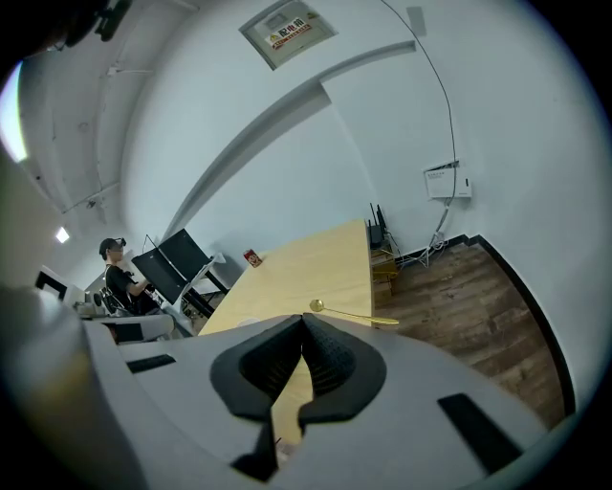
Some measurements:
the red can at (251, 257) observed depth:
0.648 meters
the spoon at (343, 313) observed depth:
0.255 meters
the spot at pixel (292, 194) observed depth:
1.122 meters
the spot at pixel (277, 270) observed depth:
0.533 meters
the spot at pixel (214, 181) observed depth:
1.207 meters
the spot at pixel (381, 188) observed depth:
0.861 meters
